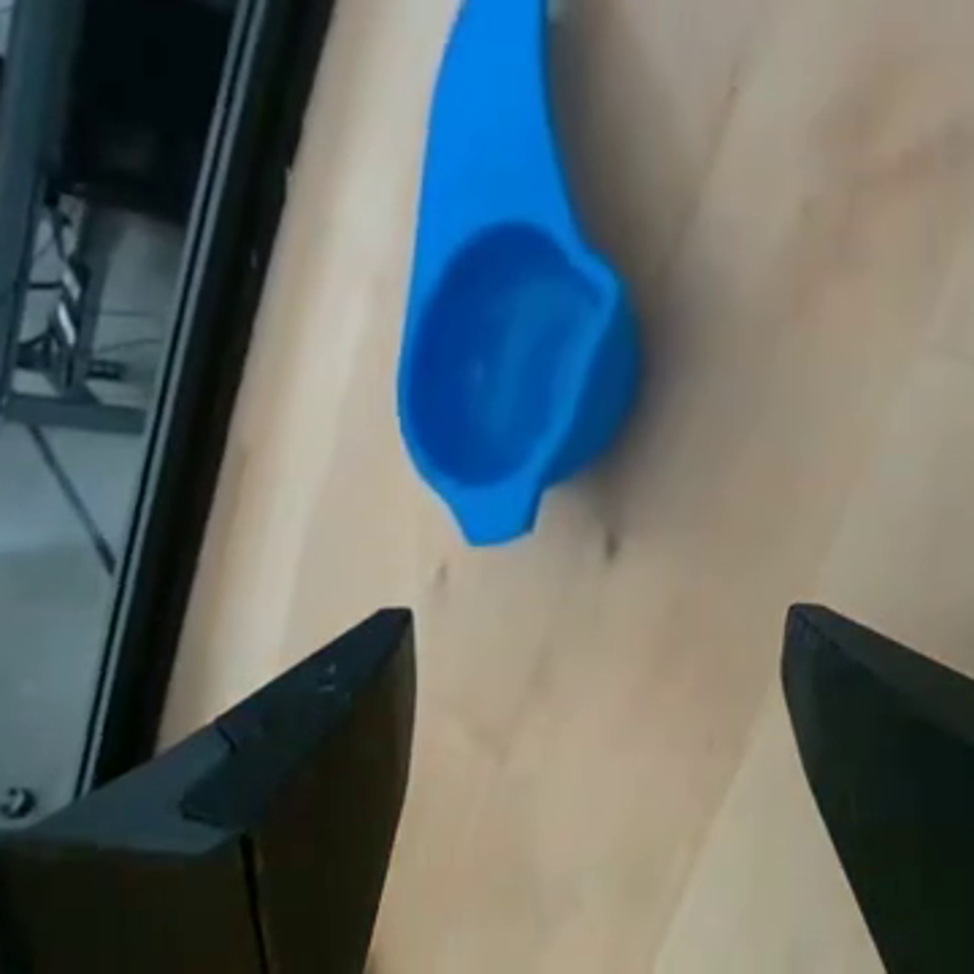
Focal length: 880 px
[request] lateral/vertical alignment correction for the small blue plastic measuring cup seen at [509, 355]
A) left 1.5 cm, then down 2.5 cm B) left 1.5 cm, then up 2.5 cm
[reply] B
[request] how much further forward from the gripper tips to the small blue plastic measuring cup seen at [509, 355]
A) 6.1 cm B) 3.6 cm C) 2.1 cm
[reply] A
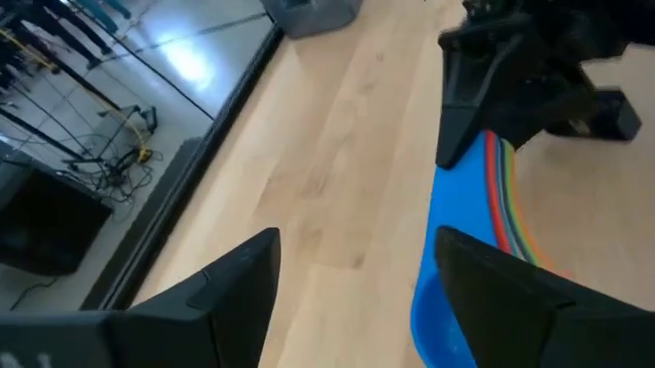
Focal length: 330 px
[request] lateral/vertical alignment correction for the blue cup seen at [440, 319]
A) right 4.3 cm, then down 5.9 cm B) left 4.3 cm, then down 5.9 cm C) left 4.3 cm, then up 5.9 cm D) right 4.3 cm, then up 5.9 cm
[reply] A
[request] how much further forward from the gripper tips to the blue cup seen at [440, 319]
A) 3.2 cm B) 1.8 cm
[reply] A
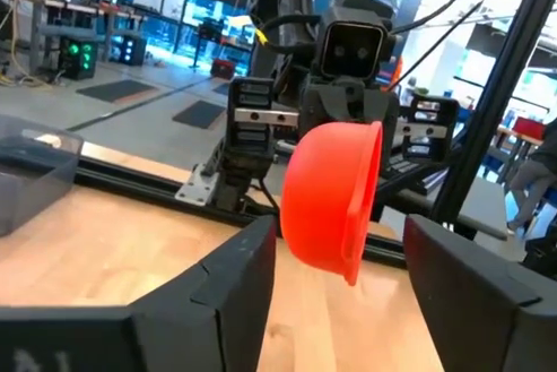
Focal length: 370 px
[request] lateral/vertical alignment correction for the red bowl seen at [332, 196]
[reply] Left 0.1 cm, then up 1.0 cm
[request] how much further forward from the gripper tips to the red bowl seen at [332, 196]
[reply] 0.7 cm
